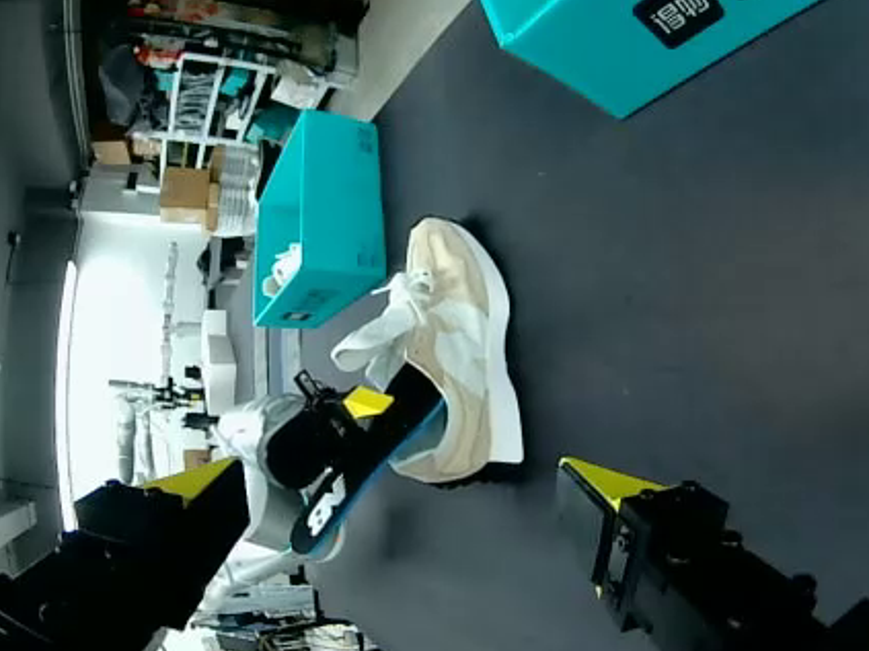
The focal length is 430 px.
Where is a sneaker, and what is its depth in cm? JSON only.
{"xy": [444, 317], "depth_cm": 40.7}
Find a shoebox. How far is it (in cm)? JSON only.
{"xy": [321, 202], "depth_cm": 63.5}
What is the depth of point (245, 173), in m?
2.899
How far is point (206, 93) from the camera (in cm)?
313.8
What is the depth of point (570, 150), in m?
0.362
